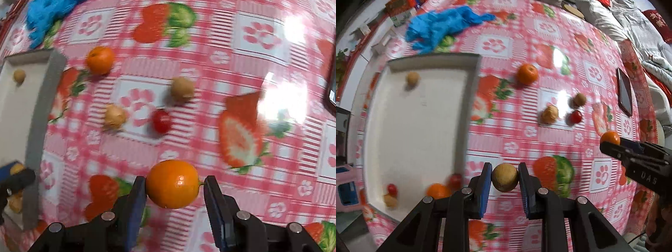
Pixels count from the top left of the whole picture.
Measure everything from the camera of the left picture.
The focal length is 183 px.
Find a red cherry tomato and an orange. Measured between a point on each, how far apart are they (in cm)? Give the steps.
Red cherry tomato: at (162, 121), depth ≈ 16.9 cm
Orange: at (172, 184), depth ≈ 10.6 cm
Difference in the image plane ≈ 4.4 cm
Depth difference = 16.9 − 10.6 = 6.3 cm
Total distance = √(difference in the image plane² + depth difference²) = √(4.4² + 6.3²) = 7.7 cm
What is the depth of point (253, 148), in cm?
15.7
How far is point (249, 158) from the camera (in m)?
0.16
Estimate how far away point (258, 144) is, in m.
0.16
